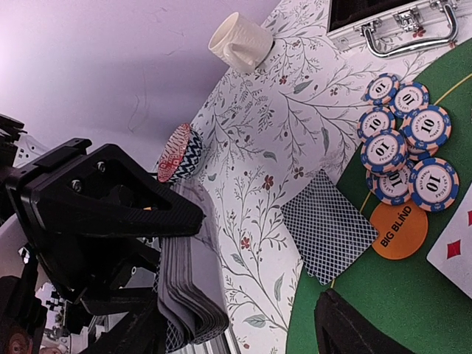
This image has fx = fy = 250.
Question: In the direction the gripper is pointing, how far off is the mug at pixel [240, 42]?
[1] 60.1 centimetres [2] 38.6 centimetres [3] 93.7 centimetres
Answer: 2

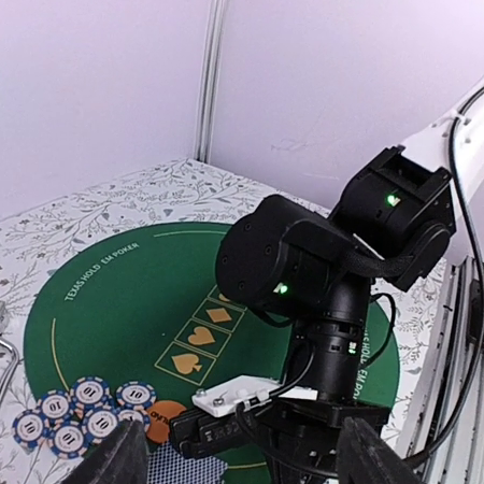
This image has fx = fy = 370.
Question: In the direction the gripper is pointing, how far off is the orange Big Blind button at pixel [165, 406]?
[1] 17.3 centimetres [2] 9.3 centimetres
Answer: 1

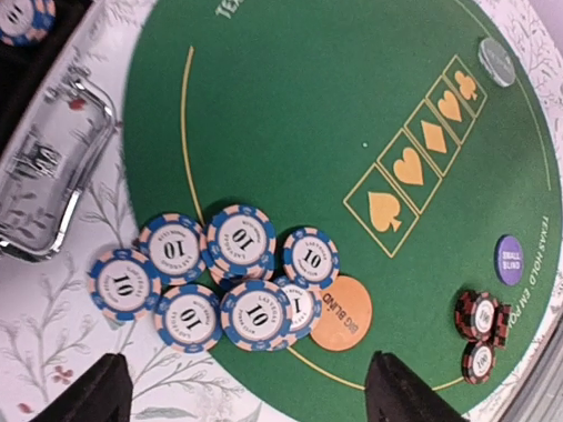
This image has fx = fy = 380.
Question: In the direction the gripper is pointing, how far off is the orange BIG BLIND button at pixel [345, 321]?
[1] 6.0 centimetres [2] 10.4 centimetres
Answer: 2

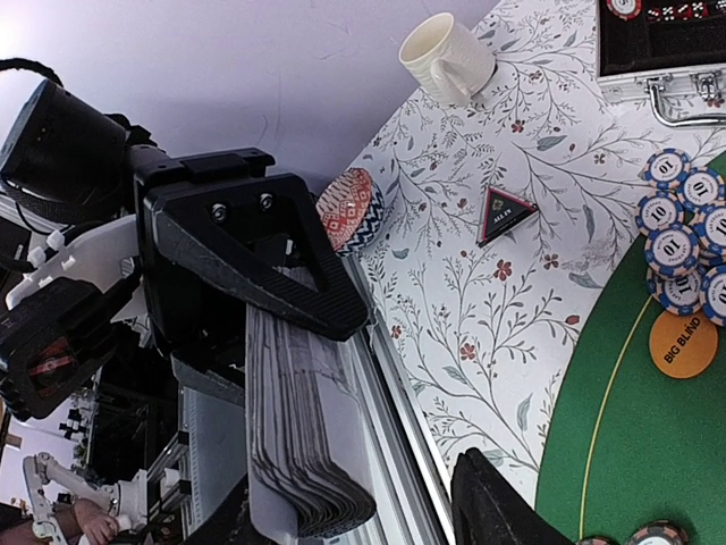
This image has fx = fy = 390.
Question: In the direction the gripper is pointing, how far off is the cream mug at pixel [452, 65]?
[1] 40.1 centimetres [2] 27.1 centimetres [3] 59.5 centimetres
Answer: 1

